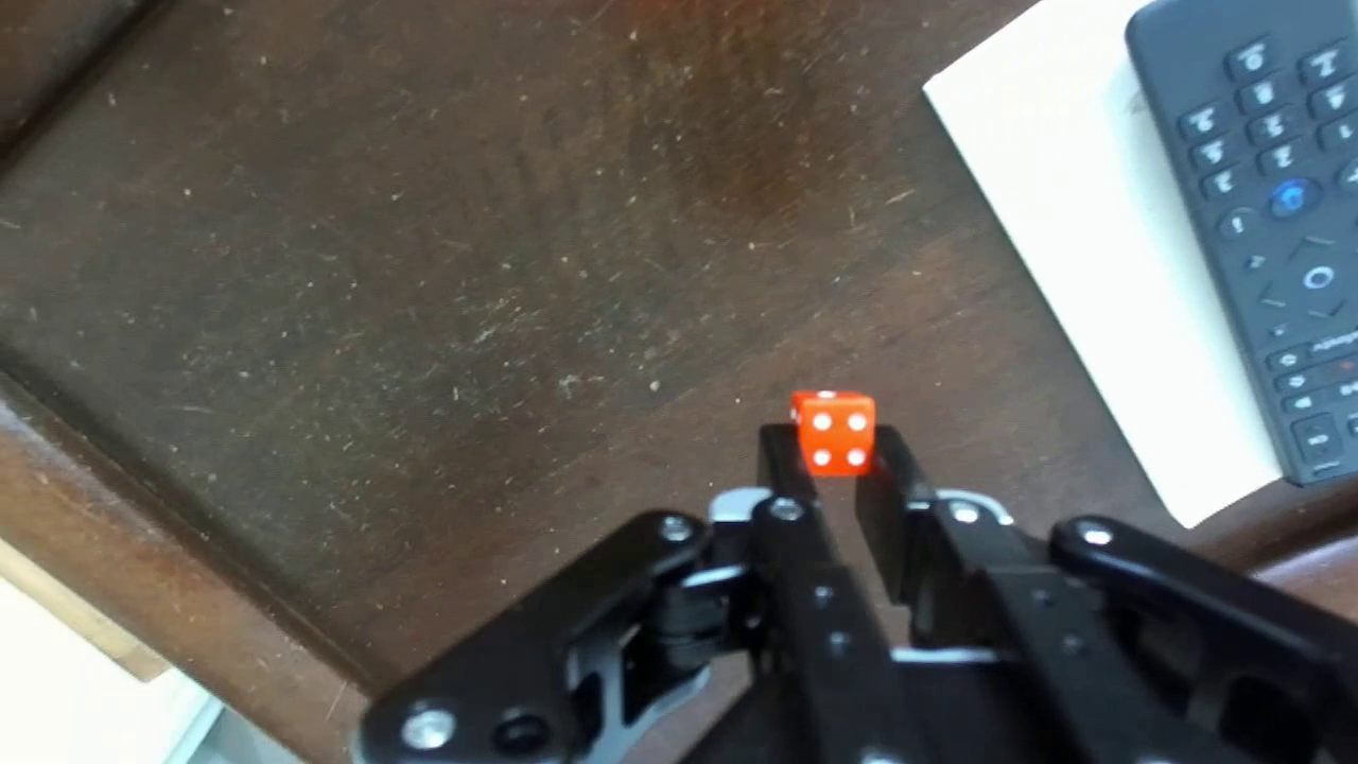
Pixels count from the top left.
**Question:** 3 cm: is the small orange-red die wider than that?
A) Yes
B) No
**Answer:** B)

